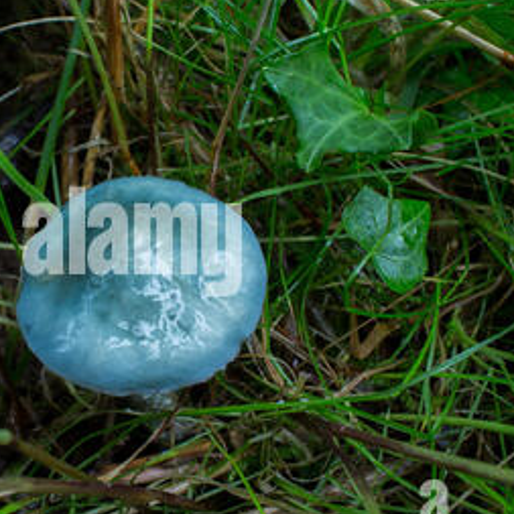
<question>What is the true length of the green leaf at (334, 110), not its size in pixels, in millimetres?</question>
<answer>I make the green leaf at (334, 110) about 40 mm.</answer>
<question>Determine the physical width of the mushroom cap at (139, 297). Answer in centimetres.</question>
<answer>5.8 cm or so.</answer>
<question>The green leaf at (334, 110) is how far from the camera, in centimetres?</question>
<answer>Close to 24.9 cm.</answer>
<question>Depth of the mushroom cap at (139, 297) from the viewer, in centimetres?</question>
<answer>The mushroom cap at (139, 297) sits about 22.5 cm away.</answer>
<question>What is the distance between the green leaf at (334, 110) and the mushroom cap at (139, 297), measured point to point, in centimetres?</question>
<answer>My estimate is 7.2 cm.</answer>
